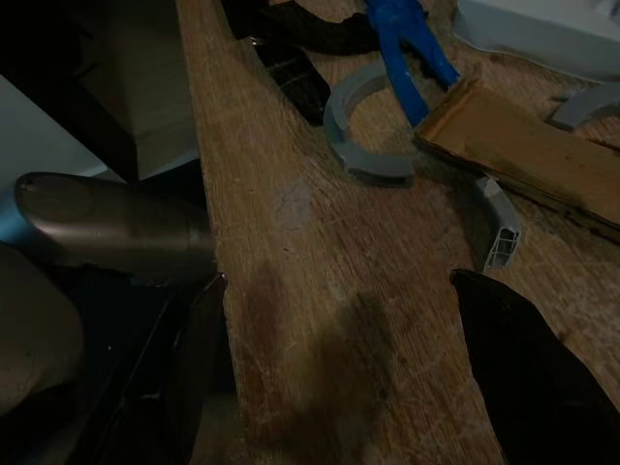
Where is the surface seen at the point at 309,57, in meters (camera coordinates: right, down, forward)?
(0.000, -0.092, 0.214)

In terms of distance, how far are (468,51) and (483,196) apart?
3.49 inches

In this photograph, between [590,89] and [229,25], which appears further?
[229,25]

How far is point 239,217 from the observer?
7.28 inches

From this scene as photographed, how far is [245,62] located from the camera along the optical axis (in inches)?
8.97

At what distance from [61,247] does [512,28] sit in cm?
32.5

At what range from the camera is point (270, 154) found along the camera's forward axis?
19.7 cm

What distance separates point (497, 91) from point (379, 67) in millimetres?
58

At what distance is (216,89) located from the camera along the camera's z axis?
0.222m

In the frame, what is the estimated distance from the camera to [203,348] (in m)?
0.090

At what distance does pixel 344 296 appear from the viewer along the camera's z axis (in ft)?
0.530

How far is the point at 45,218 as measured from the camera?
11.38 inches

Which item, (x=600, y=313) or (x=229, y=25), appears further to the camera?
(x=229, y=25)

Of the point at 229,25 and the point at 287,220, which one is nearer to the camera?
the point at 287,220

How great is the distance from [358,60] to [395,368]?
15.7 cm

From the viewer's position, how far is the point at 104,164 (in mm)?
1073

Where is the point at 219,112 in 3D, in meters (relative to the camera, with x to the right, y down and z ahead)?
(-0.049, -0.062, 0.214)

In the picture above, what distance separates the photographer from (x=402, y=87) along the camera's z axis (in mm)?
191

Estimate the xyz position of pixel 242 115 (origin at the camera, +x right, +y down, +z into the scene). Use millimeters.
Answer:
(-36, -60, 211)

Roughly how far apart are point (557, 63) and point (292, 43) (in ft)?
0.436

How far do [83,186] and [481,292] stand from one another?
12.91 inches
